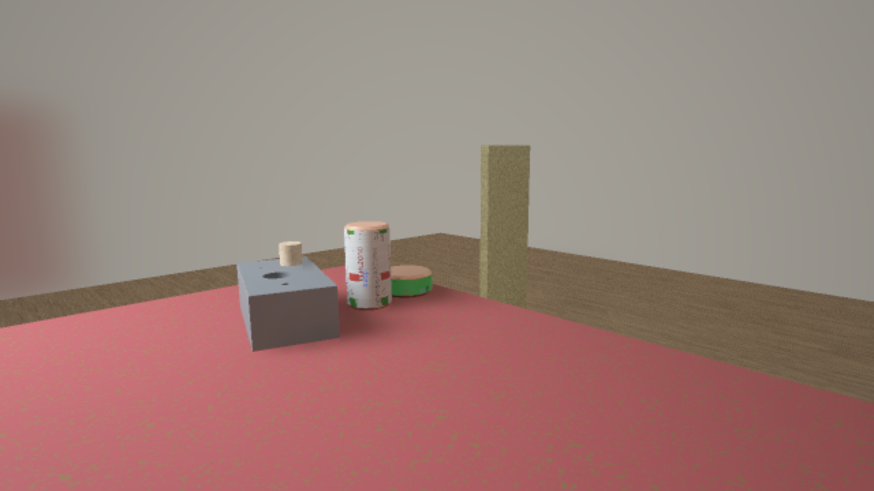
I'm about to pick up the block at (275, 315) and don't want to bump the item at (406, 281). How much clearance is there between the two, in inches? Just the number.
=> 4.3
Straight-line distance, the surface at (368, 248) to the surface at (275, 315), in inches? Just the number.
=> 6.8
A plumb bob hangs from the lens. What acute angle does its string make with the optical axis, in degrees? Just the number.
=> 80
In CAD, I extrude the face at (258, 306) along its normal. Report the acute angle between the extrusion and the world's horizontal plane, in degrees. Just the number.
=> 0
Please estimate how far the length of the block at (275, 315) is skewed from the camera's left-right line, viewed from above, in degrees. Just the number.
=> 65
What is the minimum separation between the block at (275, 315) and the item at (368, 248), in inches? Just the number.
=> 1.7
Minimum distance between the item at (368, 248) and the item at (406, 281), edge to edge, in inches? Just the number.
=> 0.5
